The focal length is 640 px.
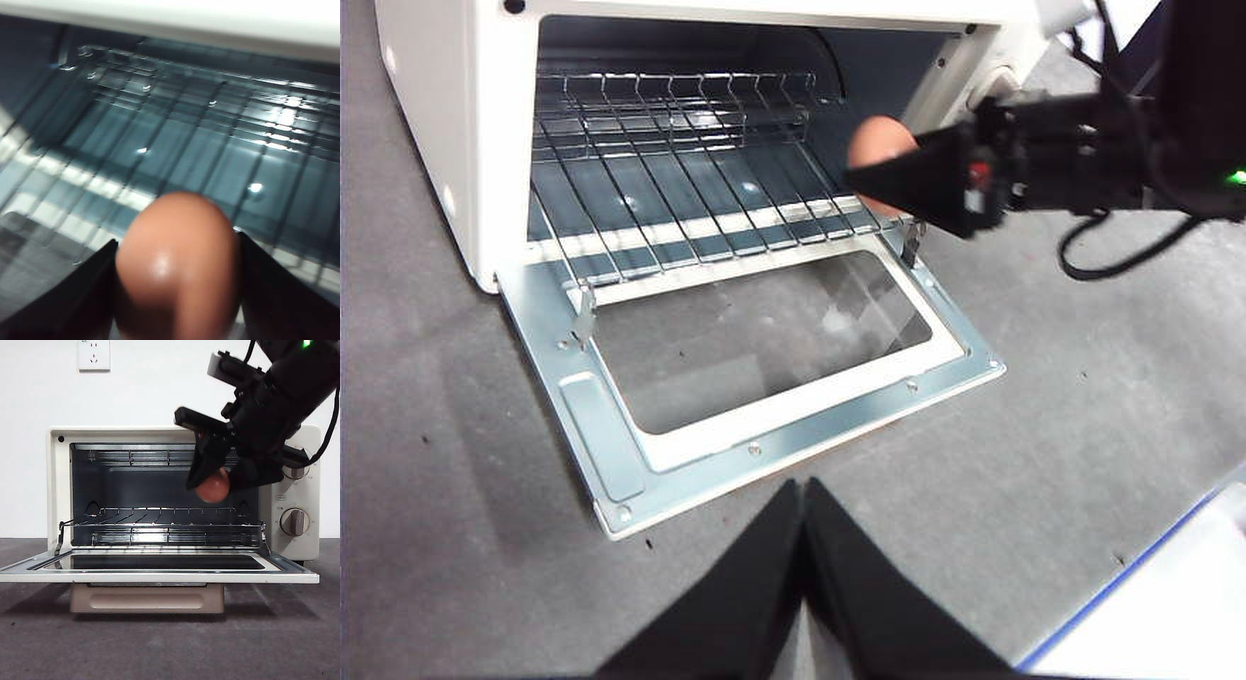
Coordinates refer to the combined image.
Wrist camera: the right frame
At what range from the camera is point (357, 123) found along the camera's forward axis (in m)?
0.425

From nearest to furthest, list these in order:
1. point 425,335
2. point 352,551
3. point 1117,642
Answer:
point 352,551
point 425,335
point 1117,642

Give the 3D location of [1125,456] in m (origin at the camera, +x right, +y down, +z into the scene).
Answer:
(0.254, 0.092, 0.512)

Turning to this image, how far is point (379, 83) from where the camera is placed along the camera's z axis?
0.452 m

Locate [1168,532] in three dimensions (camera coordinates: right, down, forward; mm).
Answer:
(271, 143, 481)

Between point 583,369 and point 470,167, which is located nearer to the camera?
point 470,167

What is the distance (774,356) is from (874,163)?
146 millimetres

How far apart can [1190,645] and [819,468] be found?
0.908ft

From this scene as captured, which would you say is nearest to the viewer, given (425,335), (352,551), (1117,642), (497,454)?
(352,551)

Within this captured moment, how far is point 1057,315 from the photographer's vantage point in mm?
591

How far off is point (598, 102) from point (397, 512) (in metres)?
0.332

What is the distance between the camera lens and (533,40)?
0.250m

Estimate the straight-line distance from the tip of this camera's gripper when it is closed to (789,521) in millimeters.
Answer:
23

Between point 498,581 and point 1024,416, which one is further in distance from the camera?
point 1024,416

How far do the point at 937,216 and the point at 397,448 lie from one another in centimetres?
30.5

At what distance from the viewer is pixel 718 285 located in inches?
18.19

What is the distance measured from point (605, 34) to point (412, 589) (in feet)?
1.340

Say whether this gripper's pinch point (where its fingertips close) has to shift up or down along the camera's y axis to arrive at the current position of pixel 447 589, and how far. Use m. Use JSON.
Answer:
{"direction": "down", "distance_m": 0.083}

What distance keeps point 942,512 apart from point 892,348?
0.430 ft

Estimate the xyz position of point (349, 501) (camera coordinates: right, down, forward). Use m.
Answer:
(-0.210, 0.074, 0.298)

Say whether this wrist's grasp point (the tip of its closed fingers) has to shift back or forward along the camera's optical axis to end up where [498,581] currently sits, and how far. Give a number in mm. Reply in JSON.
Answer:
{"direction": "forward", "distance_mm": 179}

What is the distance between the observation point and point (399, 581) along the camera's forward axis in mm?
287

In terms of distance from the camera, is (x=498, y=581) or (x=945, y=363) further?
(x=945, y=363)

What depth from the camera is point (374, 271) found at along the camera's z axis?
36.9 centimetres

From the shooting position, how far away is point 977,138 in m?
0.343

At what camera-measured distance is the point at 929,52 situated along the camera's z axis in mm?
415

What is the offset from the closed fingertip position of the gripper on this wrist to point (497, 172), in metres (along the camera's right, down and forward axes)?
(-0.140, -0.106, 0.170)
